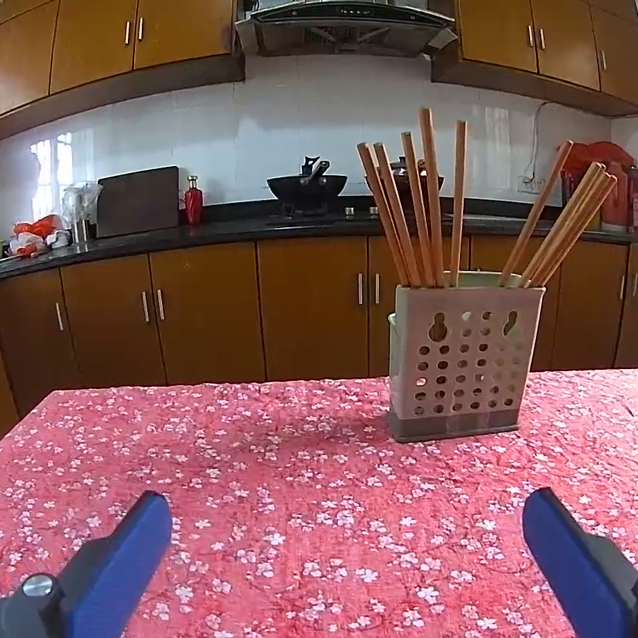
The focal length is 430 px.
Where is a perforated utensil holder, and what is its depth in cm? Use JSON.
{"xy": [460, 345], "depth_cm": 35.1}
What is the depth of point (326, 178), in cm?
143.3
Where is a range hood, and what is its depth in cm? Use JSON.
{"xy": [344, 12], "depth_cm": 115.3}
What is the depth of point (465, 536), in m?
0.268
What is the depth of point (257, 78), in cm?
158.0
